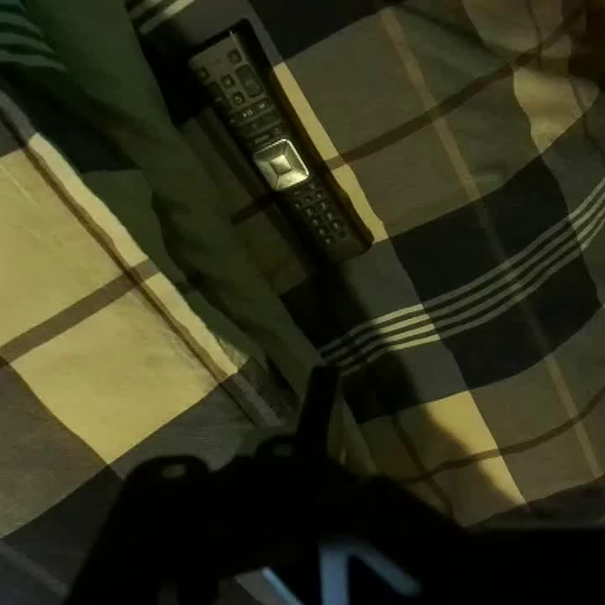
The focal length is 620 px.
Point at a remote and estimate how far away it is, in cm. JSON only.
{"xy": [249, 107], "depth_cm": 43.5}
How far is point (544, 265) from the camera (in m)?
0.53
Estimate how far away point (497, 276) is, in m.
0.52
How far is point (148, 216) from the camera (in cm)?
35.5
